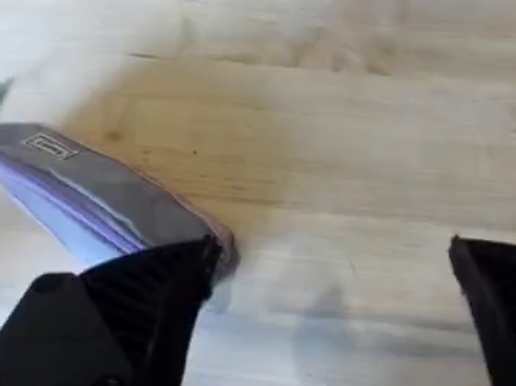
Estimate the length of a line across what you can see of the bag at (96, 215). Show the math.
Physical size: about 7.6 cm
Edges: (74, 253), (125, 167)
Size in pixels = sqrt((125 - 74)^2 + (253 - 167)^2) = 100 px
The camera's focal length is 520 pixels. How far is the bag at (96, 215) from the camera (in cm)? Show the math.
Depth = focal length * physical size / size in pixels = 520 * 7.6 / 100 = 39.5 cm
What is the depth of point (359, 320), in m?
0.432
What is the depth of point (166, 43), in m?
0.504
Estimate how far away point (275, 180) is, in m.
0.465
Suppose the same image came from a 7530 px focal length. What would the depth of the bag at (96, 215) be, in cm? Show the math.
Depth = focal length * physical size / size in pixels = 7530 * 7.6 / 100 = 572.3 cm
